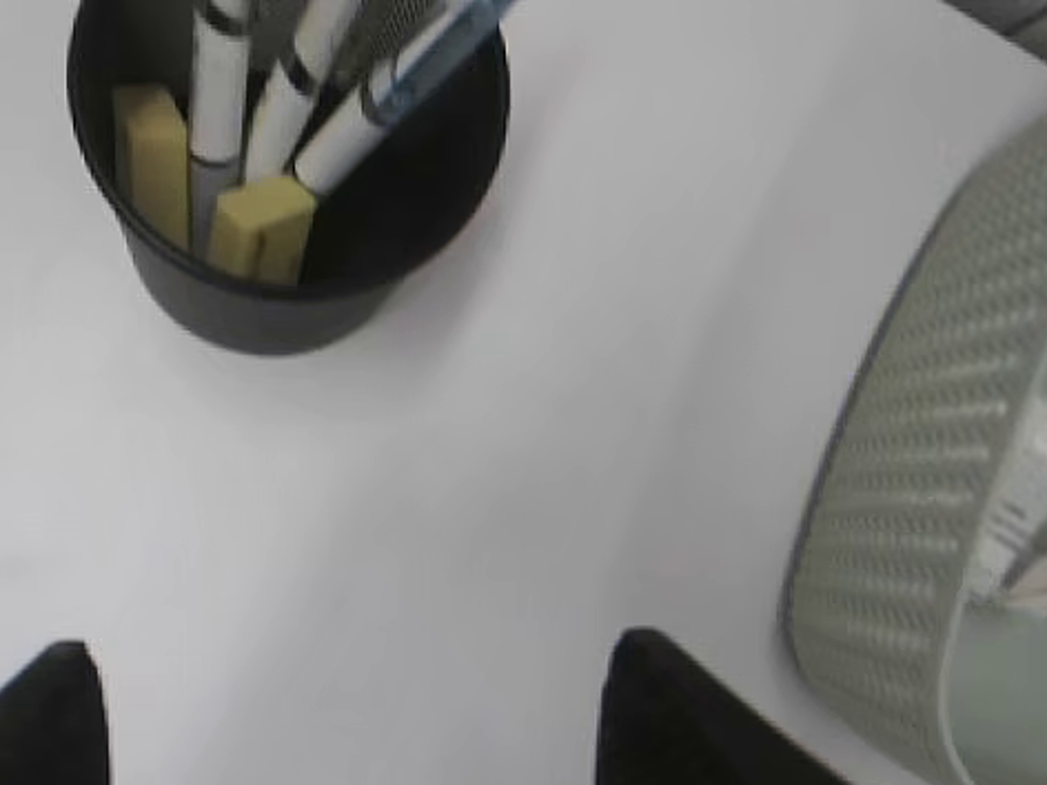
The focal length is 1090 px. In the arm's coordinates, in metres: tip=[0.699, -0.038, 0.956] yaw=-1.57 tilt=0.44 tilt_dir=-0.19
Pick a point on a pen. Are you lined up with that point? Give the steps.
Pen: pixel (222, 171)
Going straight down, the gripper lands at: (291, 581)
Offset right in the image ≈ -0.017 m
Offset up in the image ≈ 0.097 m
Image right, in the arm's axes = (cos(yaw), sin(yaw)) = (cos(-1.57), sin(-1.57)) = (0.001, -1.000)
Image up, in the arm's axes = (-sin(yaw), cos(yaw)) = (1.000, 0.001)
Move = offset right × image right + offset up × image up = -0.017 × (0.001, -1.000) + 0.097 × (1.000, 0.001) = (0.097, 0.017) m
Goal = tip + move = (0.699, -0.038) + (0.097, 0.017) = (0.796, -0.021) m
Distance to move = √(0.097² + 0.017²) = 0.098 m
Lined up (within 0.02 m)? 0.098 ≥ 0.02, so no
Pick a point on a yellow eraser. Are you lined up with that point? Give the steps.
Yellow eraser: pixel (262, 227)
Going straight down, the gripper lands at: (291, 581)
Offset right in the image ≈ -0.008 m
Offset up in the image ≈ 0.086 m
Image right, in the arm's axes = (cos(yaw), sin(yaw)) = (cos(-1.57), sin(-1.57)) = (0.001, -1.000)
Image up, in the arm's axes = (-sin(yaw), cos(yaw)) = (1.000, 0.001)
Move = offset right × image right + offset up × image up = -0.008 × (0.001, -1.000) + 0.086 × (1.000, 0.001) = (0.086, 0.008) m
Goal = tip + move = (0.699, -0.038) + (0.086, 0.008) = (0.785, -0.030) m
Distance to move = √(0.086² + 0.008²) = 0.086 m
Lined up (within 0.02 m)? 0.086 ≥ 0.02, so no
